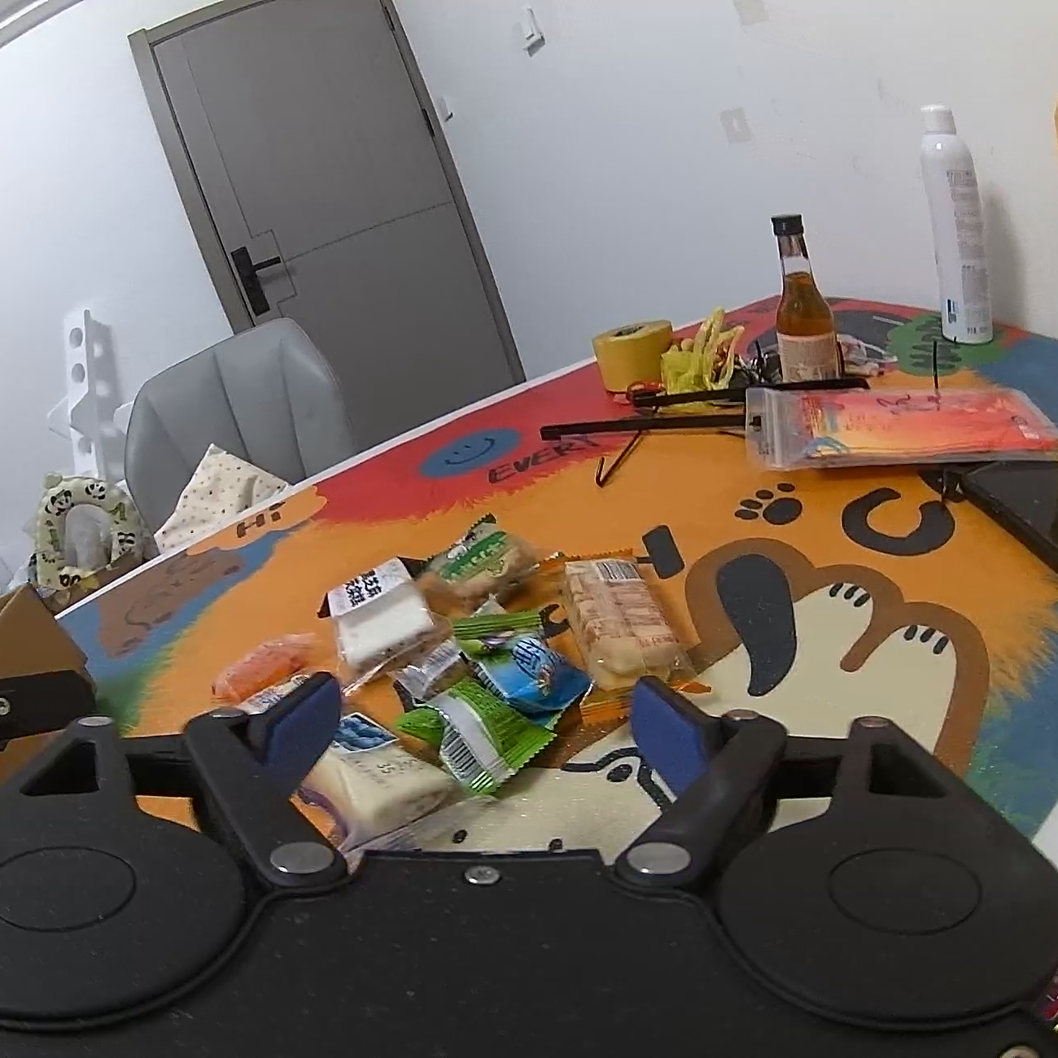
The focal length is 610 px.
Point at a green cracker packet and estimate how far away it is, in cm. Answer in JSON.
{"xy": [480, 740], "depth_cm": 22.4}
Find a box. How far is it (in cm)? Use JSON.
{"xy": [6, 637], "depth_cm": 30.4}
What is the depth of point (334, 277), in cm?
184.3
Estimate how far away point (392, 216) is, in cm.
182.2
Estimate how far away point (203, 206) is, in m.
1.60
